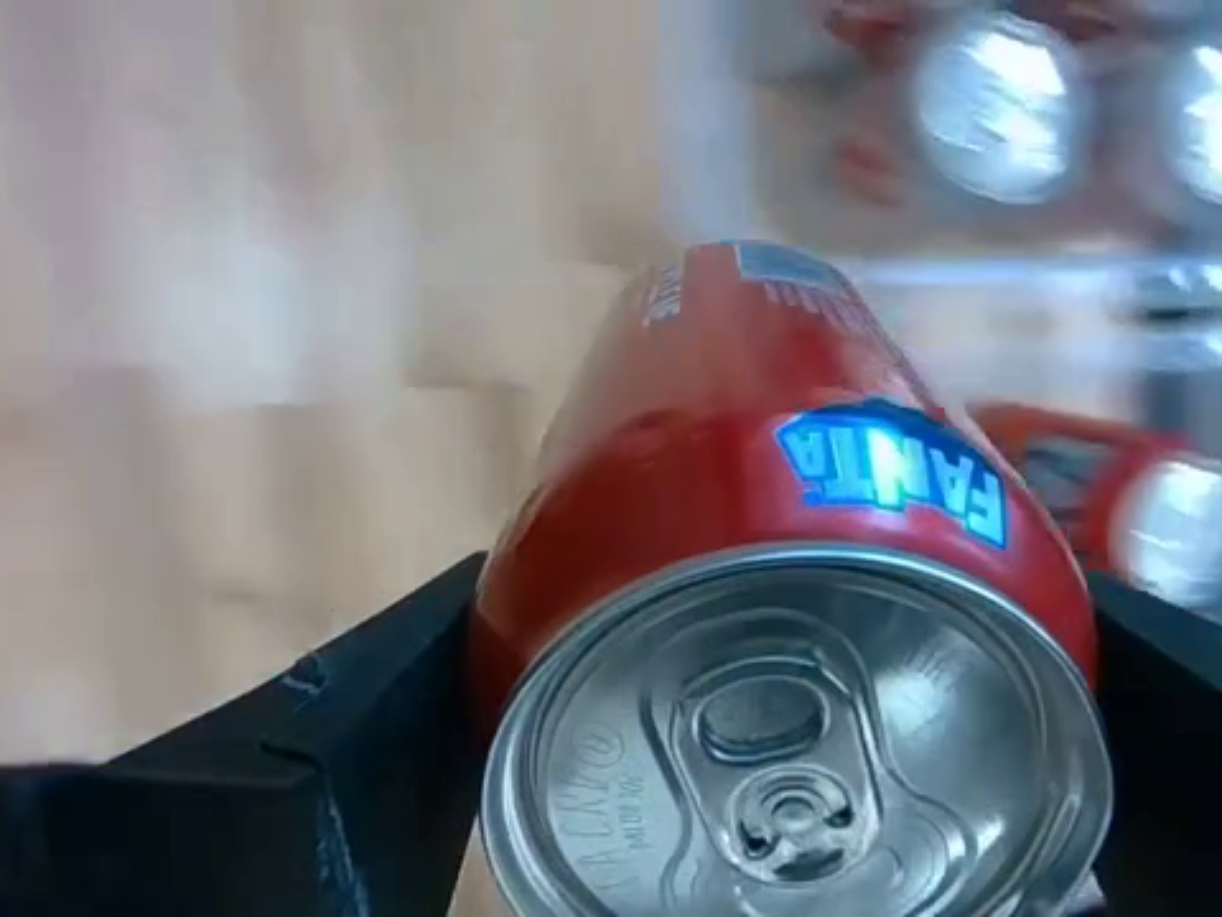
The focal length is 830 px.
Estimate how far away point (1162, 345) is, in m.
0.42
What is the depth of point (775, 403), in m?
0.08
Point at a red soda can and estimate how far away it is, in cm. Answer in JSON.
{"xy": [782, 602], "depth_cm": 7.5}
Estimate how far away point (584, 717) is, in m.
0.08
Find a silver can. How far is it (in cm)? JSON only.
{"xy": [798, 737], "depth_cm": 8.1}
